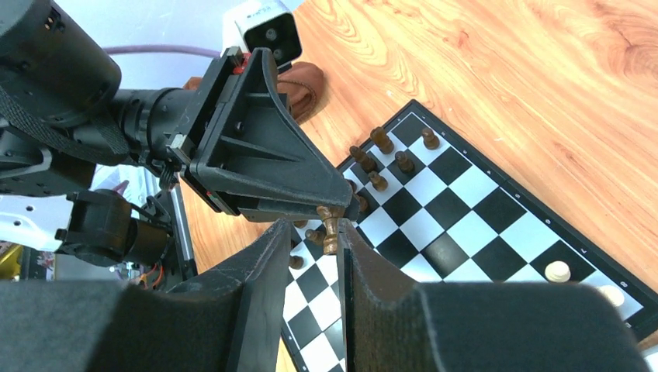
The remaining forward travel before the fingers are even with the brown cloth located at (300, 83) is 314 millimeters.
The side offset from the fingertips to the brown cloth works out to 29 millimeters left.
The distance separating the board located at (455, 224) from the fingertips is 208 millimeters.
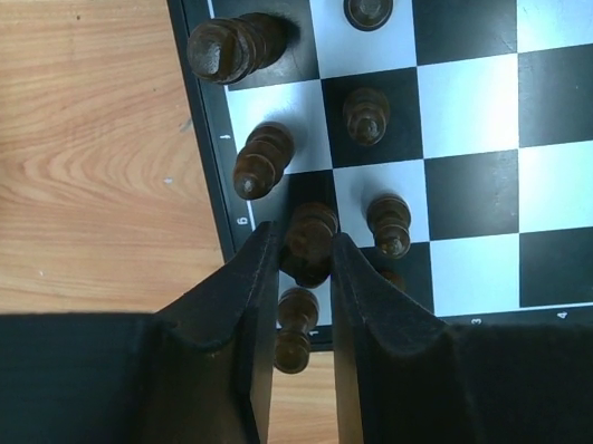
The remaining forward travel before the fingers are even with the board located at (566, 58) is 46 millimeters.
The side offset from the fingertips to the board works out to 81 millimeters right.
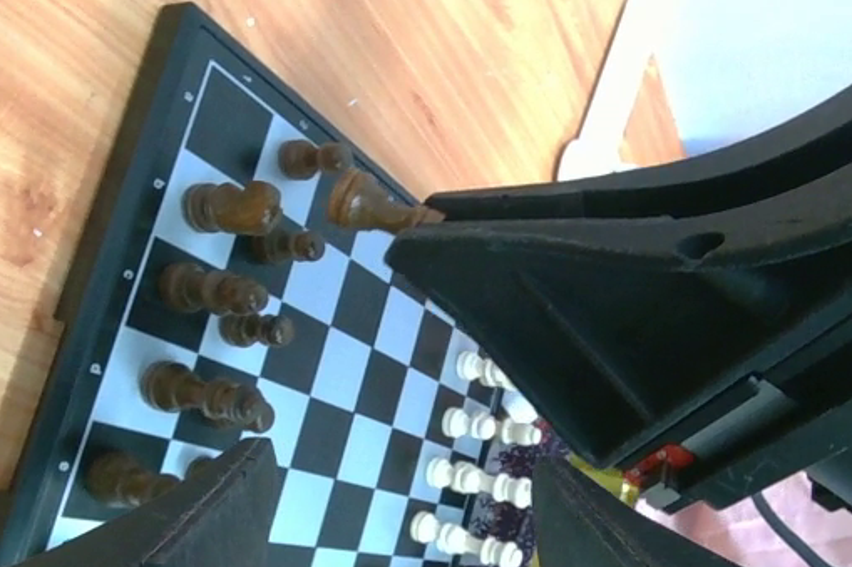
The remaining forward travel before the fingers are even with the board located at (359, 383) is 129 millimeters.
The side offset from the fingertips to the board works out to 23 millimeters left.
